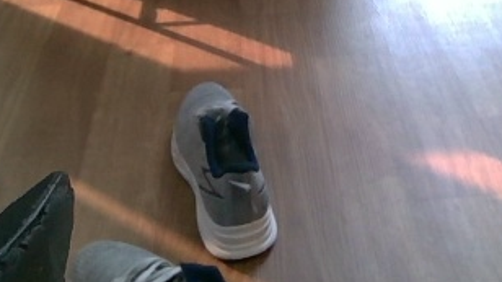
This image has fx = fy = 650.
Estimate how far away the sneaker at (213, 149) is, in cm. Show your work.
Actual size ≈ 19.7 cm
Edge pixels: (197, 86), (241, 258)
Size in the image = √((241 - 197)² + (258 - 86)²) = 178 px
Depth = focal length · actual size / size in the image = 650 · 19.7 / 178 = 71.9 cm
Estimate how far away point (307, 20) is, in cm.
110.9
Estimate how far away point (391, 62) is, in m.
1.01
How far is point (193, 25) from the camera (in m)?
1.10
